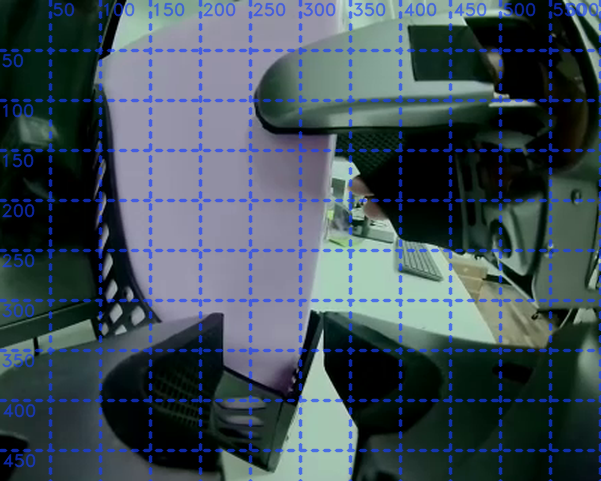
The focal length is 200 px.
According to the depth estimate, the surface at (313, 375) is 24.3 centimeters from the camera.
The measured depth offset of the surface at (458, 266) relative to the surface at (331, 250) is 113.4 centimeters.
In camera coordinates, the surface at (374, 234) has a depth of 97.7 centimeters.
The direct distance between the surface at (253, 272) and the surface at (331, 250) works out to 62.0 centimeters.
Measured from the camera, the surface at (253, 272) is 9.9 centimeters away.
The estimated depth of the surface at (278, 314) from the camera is 9.9 centimeters.
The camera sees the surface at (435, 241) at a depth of 12.8 centimeters.
